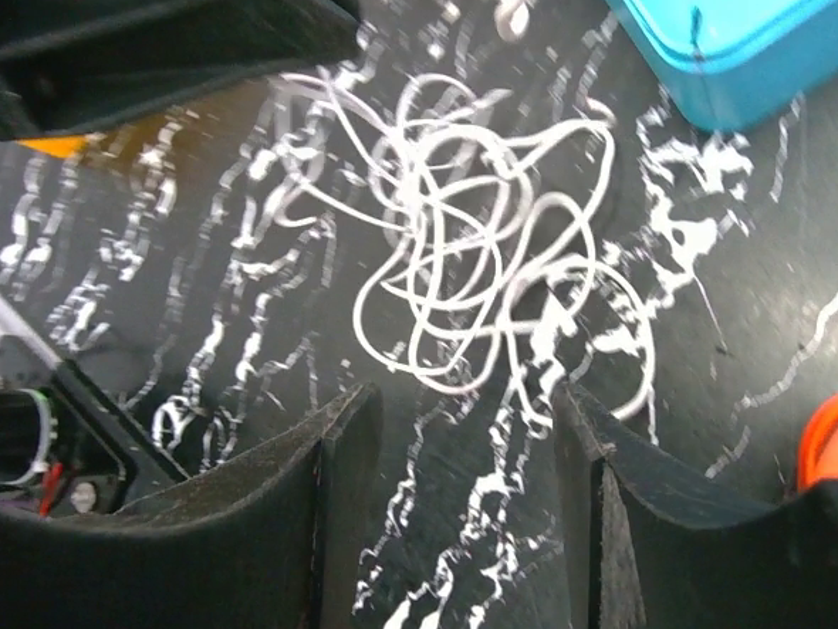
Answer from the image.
> Sideways distance, fingertips to the teal rounded-corner plastic tray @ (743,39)?
3.6 inches right
> Could you estimate how far the teal rounded-corner plastic tray is from the camera?
roughly 7.8 inches
